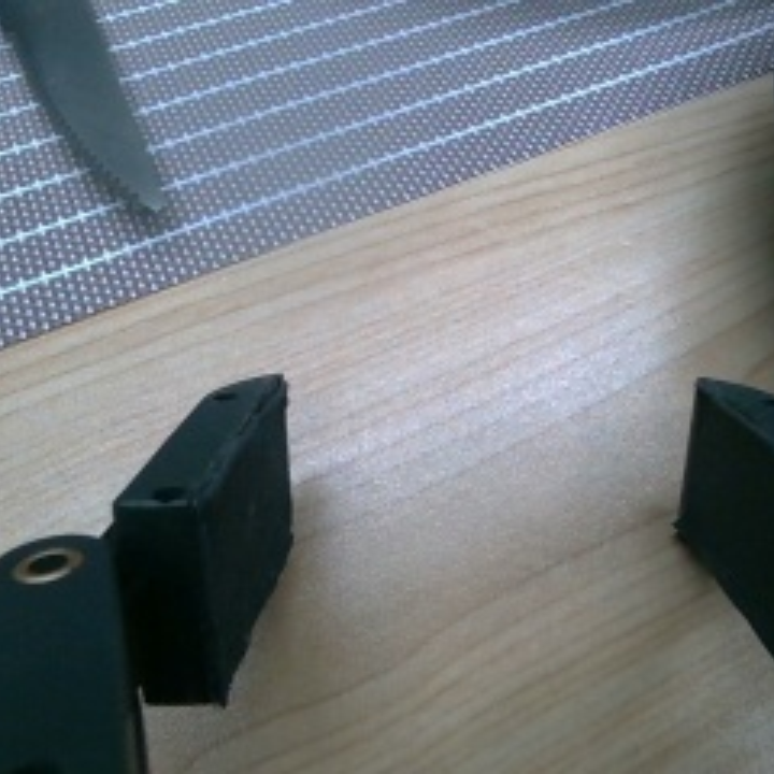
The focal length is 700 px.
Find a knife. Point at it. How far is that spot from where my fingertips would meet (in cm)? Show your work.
Where the fingertips would meet: at (481, 435), depth: about 11.4 cm
Knife: at (75, 88), depth: about 14.8 cm
Forward = object depth - fingertip depth = 14.8 - 11.4 = 3.4 cm
Right of the fingertips: about -8.3 cm
Down from the fingertips: about -7.1 cm
Distance = sqrt(forward^2 + right^2 + down^2) = sqrt(3.4^2 + (-8.3)^2 + (-7.1)^2) = 11.4 cm
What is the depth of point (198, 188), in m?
0.140
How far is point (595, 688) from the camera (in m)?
0.095
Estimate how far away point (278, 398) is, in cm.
9.1
